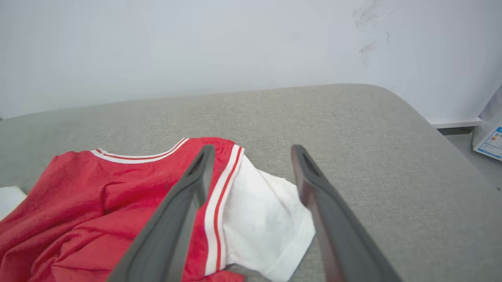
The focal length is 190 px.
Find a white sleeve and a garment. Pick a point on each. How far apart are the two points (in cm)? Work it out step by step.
White sleeve: at (269, 231), depth: about 18.4 cm
Garment: at (70, 230), depth: about 18.8 cm
Offset across the image: about 20.5 cm
Depth offset = 18.8 - 18.4 = 0.4 cm
Total distance = sqrt(offset across the image^2 + depth offset^2) = sqrt(20.5^2 + 0.4^2) = 20.5 cm
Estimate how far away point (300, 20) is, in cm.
48.7
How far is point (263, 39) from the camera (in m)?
0.518
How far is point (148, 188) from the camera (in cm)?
20.6
